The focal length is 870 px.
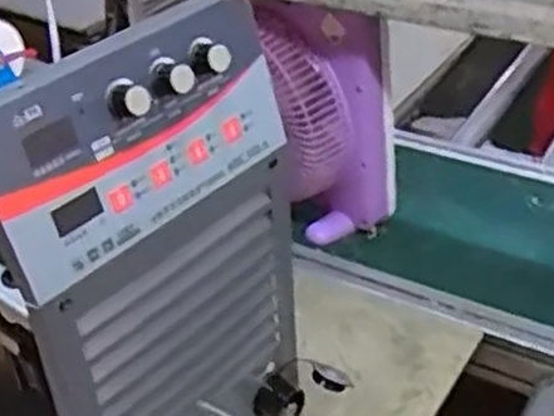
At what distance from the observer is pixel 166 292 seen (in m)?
0.665

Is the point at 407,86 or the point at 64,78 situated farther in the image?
the point at 407,86

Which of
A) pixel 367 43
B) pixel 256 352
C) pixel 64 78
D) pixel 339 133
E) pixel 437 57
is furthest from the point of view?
pixel 437 57

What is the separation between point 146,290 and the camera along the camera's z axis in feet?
2.120

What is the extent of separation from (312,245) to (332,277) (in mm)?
66

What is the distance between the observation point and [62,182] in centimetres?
56.6

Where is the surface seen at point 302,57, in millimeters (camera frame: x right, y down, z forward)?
(30, -179, 1043)

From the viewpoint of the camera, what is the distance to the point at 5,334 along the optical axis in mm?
771

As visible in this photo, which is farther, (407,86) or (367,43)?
(407,86)

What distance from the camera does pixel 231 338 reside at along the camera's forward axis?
0.757 meters

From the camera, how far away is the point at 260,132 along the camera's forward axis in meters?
0.696

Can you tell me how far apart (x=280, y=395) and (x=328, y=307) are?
228 mm

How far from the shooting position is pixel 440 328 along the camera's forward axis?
39.94 inches

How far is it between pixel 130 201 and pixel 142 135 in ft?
0.156

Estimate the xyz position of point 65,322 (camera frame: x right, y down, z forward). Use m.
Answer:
(-0.145, 0.079, 0.589)

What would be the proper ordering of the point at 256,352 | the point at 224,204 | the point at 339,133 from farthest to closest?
1. the point at 339,133
2. the point at 256,352
3. the point at 224,204

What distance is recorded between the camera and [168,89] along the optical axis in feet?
2.036

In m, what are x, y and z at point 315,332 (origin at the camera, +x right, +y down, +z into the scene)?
(0.046, 0.146, 1.007)

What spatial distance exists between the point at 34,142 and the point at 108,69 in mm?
72

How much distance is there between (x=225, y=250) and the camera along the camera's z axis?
71.3cm

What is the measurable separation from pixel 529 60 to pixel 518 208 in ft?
1.636

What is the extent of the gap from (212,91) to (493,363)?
0.536 metres
